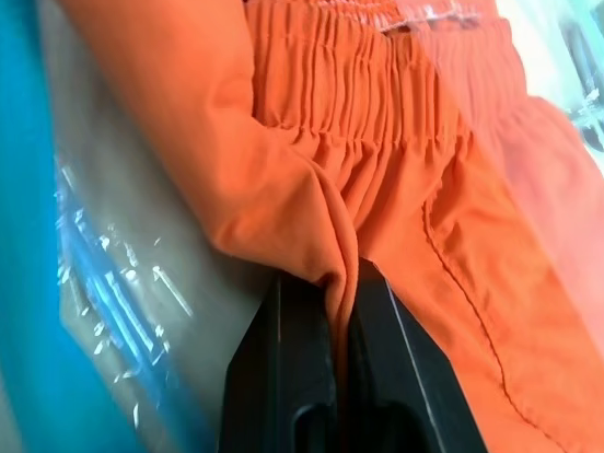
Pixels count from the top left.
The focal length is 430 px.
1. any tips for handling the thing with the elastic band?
Grip a thick fold of the fabric and lift slowly so it doesn't slip or snag.
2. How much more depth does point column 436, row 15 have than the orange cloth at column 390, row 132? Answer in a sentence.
Along the optical axis, point column 436, row 15 is offset behind the orange cloth at column 390, row 132 by 2.0 centimeters.
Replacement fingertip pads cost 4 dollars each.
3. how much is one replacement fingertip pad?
One replacement fingertip pad costs 4 dollars.
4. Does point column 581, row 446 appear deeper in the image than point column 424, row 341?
yes
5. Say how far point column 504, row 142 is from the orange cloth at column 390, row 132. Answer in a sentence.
The vector from point column 504, row 142 to the orange cloth at column 390, row 132 has a length of 5.8 centimeters.
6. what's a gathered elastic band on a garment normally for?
keeping a snug, stretchy fit
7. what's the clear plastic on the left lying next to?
It's next to a bright blue strip at the left edge.
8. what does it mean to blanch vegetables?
boil briefly, then chill in ice water
